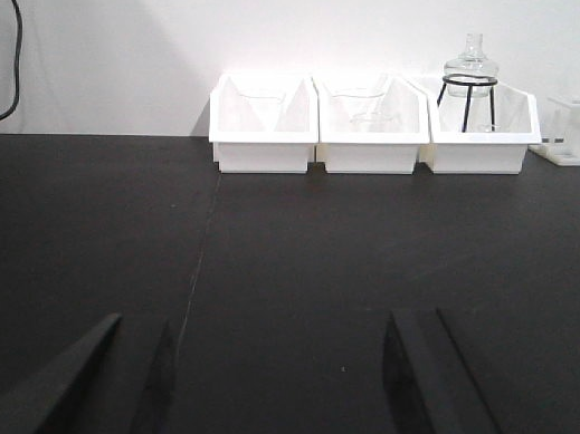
Give the depth of the spot at (165, 162) relative to the camera. (Unit: cm)
84.2
Give the depth of the spot at (278, 157) relative to the camera. (Unit: cm)
79.7
Assess if the spot at (26, 396) is at a larger distance from the camera than the spot at (76, 44). Yes or no?
No.
quick q: the spot at (161, 394) under 8.4 centimeters from the cam? Yes or no?
No.
Looking at this photo, what's the depth of the spot at (552, 209) (cm)?
70.2
